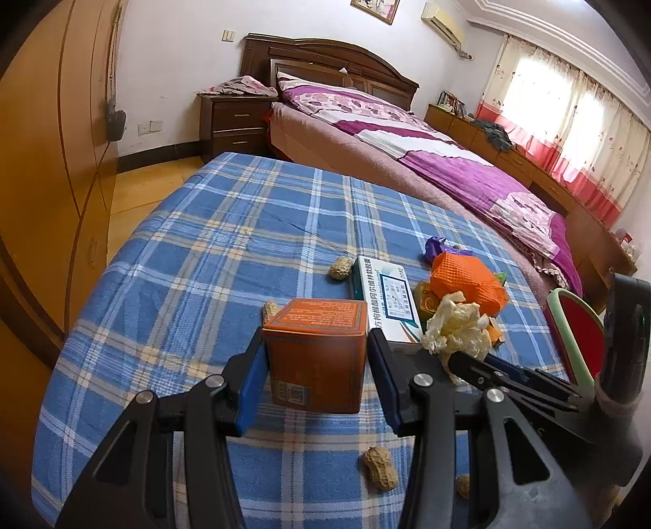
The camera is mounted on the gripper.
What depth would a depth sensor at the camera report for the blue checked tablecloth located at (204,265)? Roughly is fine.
About 20 centimetres.
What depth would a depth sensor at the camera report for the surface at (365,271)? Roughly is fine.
About 22 centimetres.
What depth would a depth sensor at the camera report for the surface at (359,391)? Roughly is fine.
About 10 centimetres.
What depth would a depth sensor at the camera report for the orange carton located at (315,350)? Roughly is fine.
About 10 centimetres.
